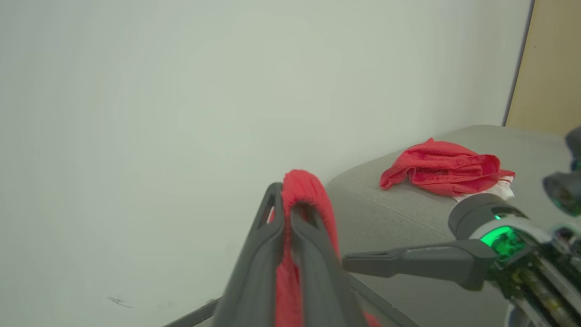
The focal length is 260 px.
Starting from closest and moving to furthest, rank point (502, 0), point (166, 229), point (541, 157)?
point (166, 229) < point (541, 157) < point (502, 0)

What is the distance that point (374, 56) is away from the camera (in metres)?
0.741

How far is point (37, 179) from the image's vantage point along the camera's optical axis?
40.0 cm

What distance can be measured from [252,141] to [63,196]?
36.1 centimetres

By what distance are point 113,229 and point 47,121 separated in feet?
0.725

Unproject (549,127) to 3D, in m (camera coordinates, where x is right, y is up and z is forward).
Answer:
(1.537, 0.211, 1.455)

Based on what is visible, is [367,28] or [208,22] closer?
[208,22]

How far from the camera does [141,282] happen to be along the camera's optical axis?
55.8cm

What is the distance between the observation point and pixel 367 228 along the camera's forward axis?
594 millimetres

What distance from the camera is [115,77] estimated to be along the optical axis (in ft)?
1.366

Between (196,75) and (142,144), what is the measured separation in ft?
0.534

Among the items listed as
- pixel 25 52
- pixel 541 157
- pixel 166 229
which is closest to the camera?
pixel 25 52

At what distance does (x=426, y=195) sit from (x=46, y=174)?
0.701m

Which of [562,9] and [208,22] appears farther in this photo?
[562,9]

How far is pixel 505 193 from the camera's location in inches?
19.08

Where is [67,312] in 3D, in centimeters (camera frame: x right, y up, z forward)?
(-43.3, -29.0, 48.7)

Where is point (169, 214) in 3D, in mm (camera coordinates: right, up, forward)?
(-254, -109, 547)

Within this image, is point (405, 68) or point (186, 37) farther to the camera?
point (405, 68)

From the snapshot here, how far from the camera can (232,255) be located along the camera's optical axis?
2.220 feet

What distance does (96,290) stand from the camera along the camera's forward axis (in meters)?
0.508

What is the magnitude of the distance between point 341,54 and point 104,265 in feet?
2.355

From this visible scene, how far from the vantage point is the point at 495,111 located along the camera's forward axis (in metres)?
1.469

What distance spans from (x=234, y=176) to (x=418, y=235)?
40.8 cm
